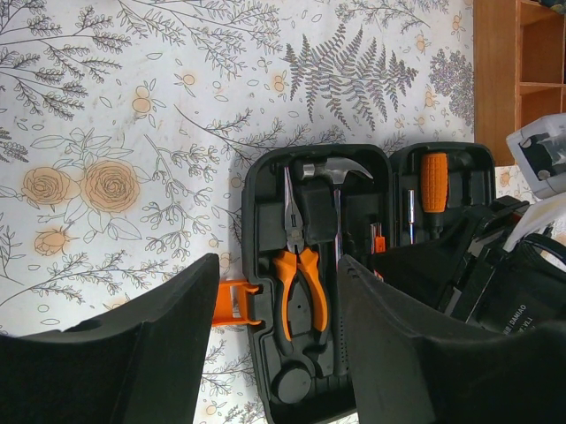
To be level with the pliers, the gripper must still advance 7.5 cm.
Distance from the fingertips to the screwdriver located at (433, 162): 26.4 cm.
The along-axis distance from the fingertips to the case located at (303, 374) works out to 0.8 cm.
